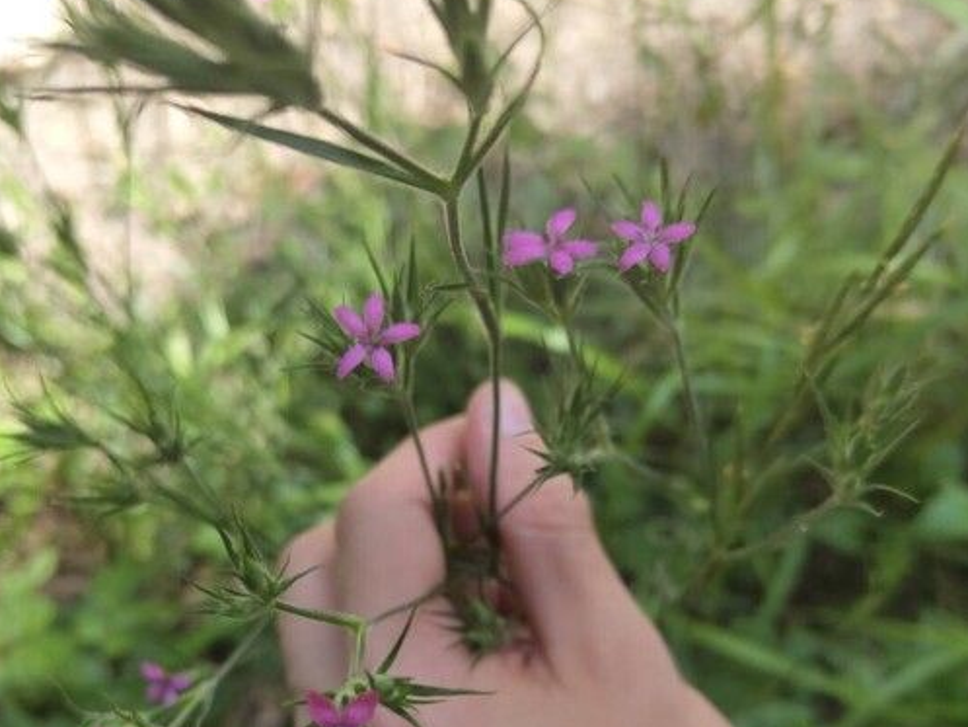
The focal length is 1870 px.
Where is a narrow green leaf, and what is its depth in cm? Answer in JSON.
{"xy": [304, 145], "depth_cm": 27.7}
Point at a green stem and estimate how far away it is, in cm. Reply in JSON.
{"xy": [487, 324], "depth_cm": 32.8}
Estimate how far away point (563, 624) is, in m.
0.390
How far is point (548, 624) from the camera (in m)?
0.391
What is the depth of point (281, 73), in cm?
25.6
